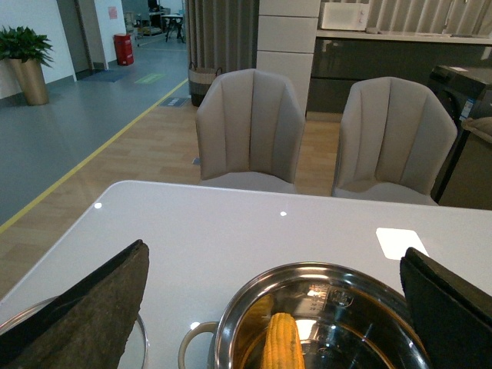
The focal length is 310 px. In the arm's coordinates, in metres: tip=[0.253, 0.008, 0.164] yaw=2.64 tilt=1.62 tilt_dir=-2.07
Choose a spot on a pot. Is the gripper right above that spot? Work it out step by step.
Pot: pixel (239, 324)
Going straight down, the gripper lands: below the image
Offset right in the image ~ -0.009 m
Offset up in the image ~ 0.147 m
Image right, in the arm's axes = (cos(yaw), sin(yaw)) = (cos(2.64), sin(2.64)) = (-0.877, 0.481)
Image up, in the arm's axes = (-sin(yaw), cos(yaw)) = (-0.481, -0.877)
Move = offset right * image right + offset up * image up = -0.009 * (-0.877, 0.481) + 0.147 * (-0.481, -0.877) = (-0.063, -0.133) m
Target = tip + move = (0.253, 0.008) + (-0.063, -0.133) = (0.190, -0.125) m
Distance to move = sqrt((-0.063)**2 + (-0.133)**2) = 0.147 m
Lined up (within 0.02 m)? 0.147 >= 0.02, so no
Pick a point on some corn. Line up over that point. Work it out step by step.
Corn: pixel (282, 347)
Going straight down, the gripper lands: below the image
Offset right in the image ~ 0.040 m
Offset up in the image ~ 0.143 m
Image right, in the arm's axes = (cos(yaw), sin(yaw)) = (cos(2.64), sin(2.64)) = (-0.877, 0.481)
Image up, in the arm's axes = (-sin(yaw), cos(yaw)) = (-0.481, -0.877)
Move = offset right * image right + offset up * image up = 0.040 * (-0.877, 0.481) + 0.143 * (-0.481, -0.877) = (-0.104, -0.106) m
Target = tip + move = (0.253, 0.008) + (-0.104, -0.106) = (0.149, -0.098) m
Distance to move = sqrt((-0.104)**2 + (-0.106)**2) = 0.148 m
Lined up already (within 0.02 m)? 0.148 >= 0.02, so no
